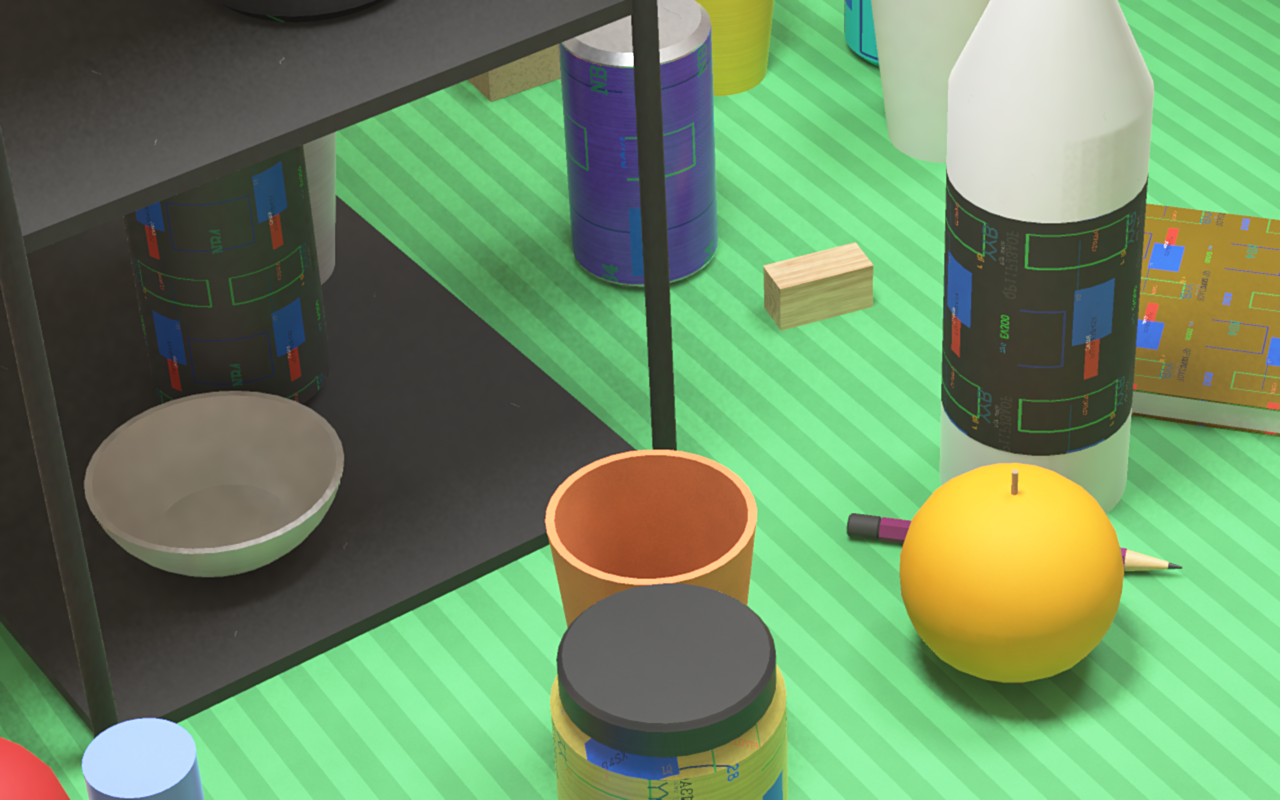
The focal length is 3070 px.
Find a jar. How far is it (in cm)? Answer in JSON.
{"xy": [669, 700], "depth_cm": 97.9}
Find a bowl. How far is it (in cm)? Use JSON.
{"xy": [215, 481], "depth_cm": 125.4}
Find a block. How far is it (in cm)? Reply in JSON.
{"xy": [818, 286], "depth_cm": 133.4}
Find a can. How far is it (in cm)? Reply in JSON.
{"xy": [614, 145], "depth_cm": 132.1}
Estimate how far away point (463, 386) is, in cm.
130.6
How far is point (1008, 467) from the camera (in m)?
1.143
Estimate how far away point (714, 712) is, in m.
0.974
